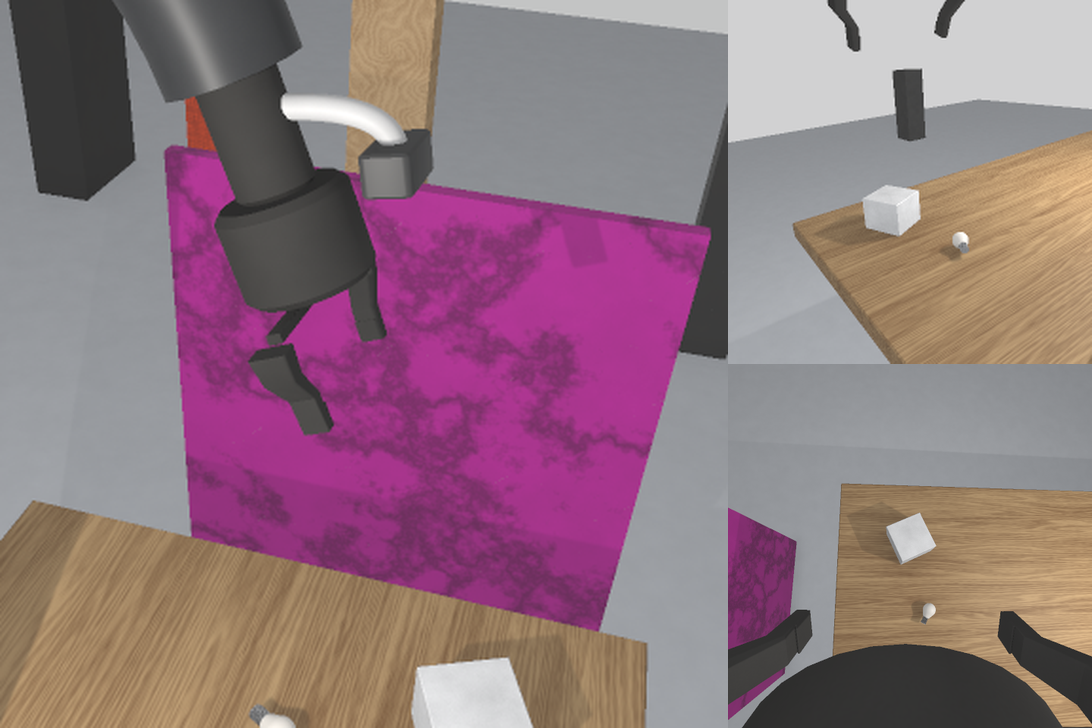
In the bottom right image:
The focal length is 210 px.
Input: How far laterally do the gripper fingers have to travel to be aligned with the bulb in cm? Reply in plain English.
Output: I need to move sideways to line up with the bulb, and the move is 3.6 centimeters right.
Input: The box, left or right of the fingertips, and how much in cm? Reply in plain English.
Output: The lateral shift required before the jaws line up with the box is 0.5 centimeters right.
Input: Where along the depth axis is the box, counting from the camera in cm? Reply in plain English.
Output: Seen from the camera, the box lies at a depth of 36.2 centimeters.
